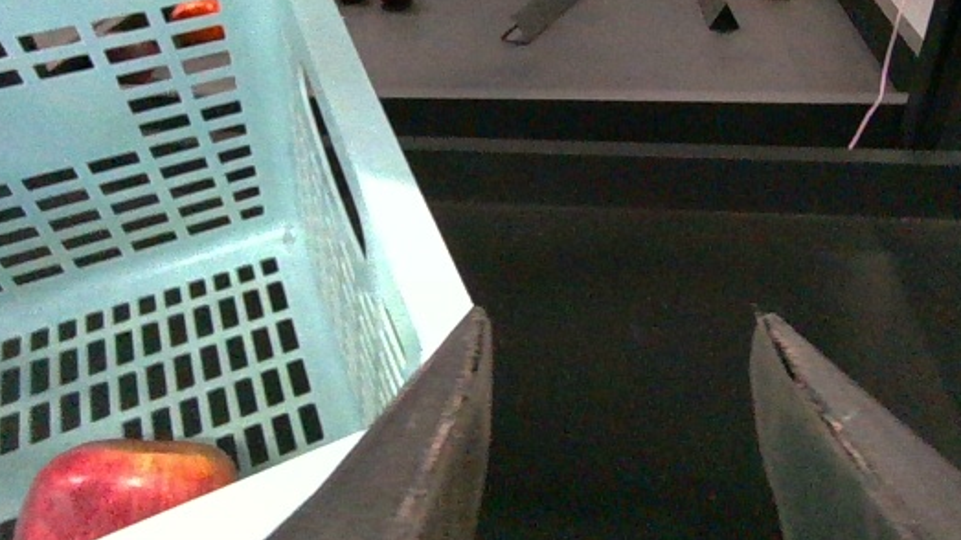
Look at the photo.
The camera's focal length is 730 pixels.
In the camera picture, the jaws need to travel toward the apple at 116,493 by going down.
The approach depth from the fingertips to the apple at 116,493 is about 10.9 centimetres.
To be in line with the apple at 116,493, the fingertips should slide 18.4 centimetres left.
